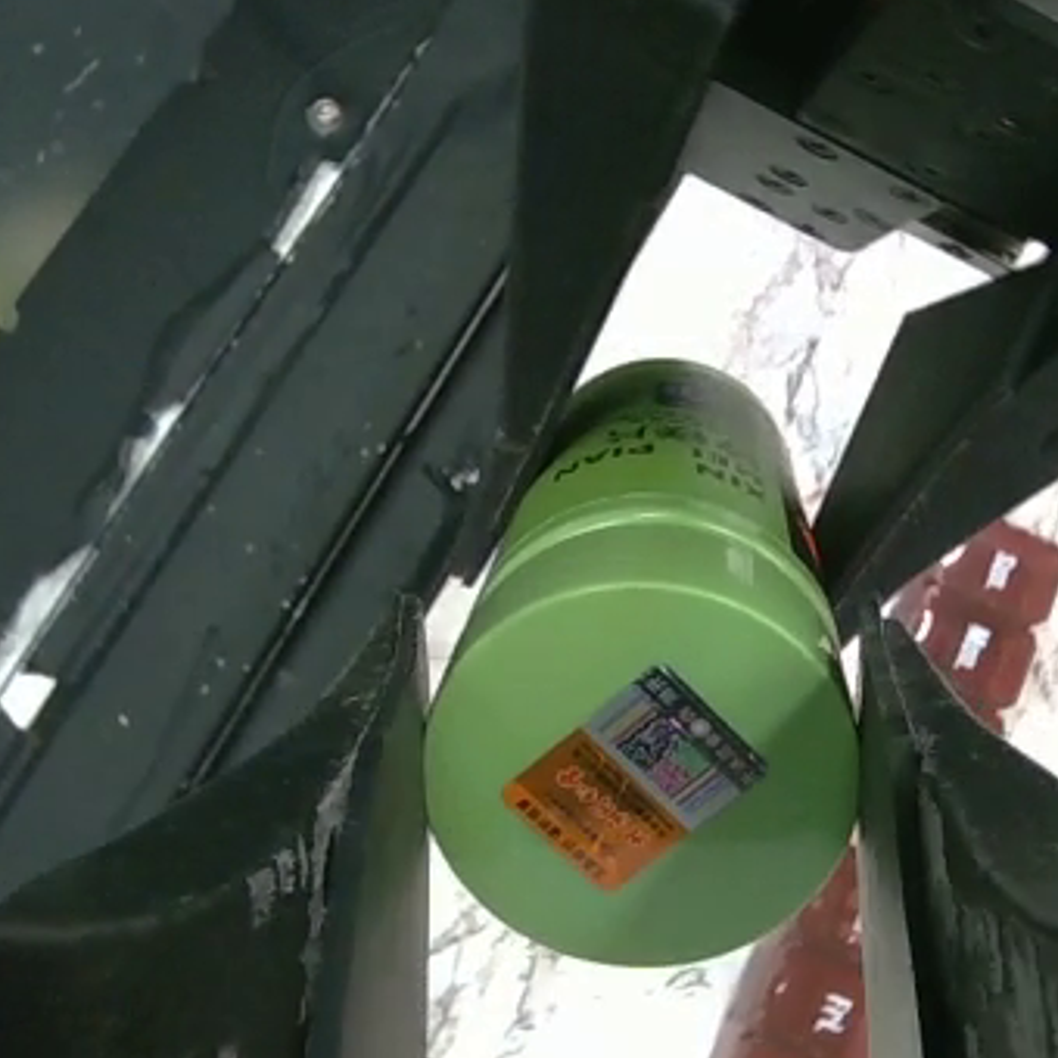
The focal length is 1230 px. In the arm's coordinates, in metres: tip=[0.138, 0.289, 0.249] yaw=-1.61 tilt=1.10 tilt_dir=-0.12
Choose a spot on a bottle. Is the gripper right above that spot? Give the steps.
Bottle: at (642, 720)
Going straight down, the gripper lands at: (661, 653)
Error right in the image ≈ -0.005 m
Error up in the image ≈ -0.009 m
Image right, in the arm's axes = (cos(yaw), sin(yaw)) = (cos(-1.61), sin(-1.61)) = (-0.039, -0.999)
Image up, in the arm's axes = (-sin(yaw), cos(yaw)) = (0.999, -0.039)
Move = error right · image right + error up · image up = -0.005 · (-0.039, -0.999) + (-0.009) · (0.999, -0.039) = (-0.009, 0.005) m
New position = tip + move = (0.138, 0.289) + (-0.009, 0.005) = (0.129, 0.294) m
Length of the move = √((-0.009)² + 0.005²) = 0.010 m
Lined up (within 0.02 m)? 0.010 < 0.02, so yes
